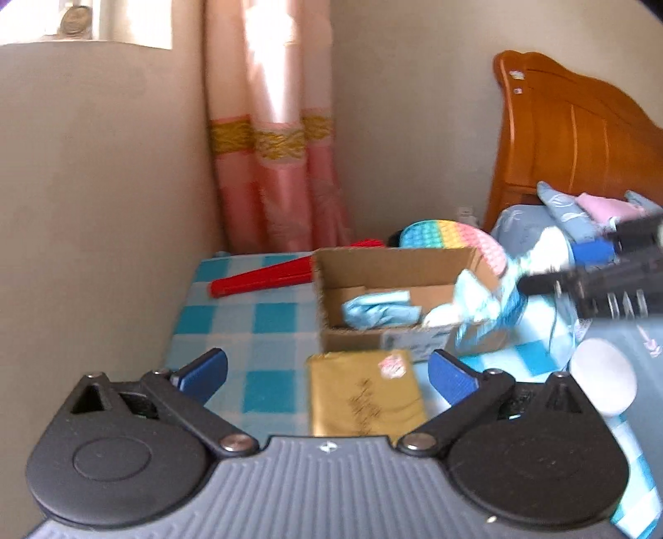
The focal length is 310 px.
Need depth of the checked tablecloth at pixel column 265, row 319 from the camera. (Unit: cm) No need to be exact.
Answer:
40 cm.
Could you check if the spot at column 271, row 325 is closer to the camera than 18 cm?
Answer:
Nope.
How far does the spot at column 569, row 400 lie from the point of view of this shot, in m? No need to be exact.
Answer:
0.07 m.
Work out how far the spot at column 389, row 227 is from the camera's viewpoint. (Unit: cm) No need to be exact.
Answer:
127 cm.
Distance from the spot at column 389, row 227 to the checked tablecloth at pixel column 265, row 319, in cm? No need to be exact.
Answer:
98 cm.
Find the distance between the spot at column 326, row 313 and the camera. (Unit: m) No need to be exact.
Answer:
0.39 m.
